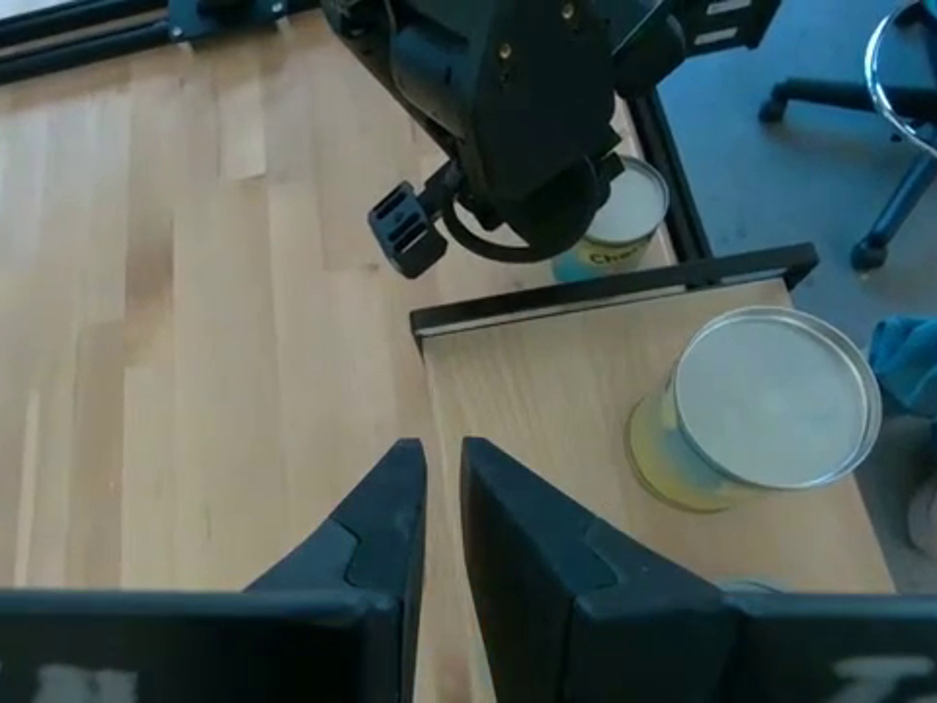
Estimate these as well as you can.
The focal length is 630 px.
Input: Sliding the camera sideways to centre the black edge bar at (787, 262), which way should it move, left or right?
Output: right
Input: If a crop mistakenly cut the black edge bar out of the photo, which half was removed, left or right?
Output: right
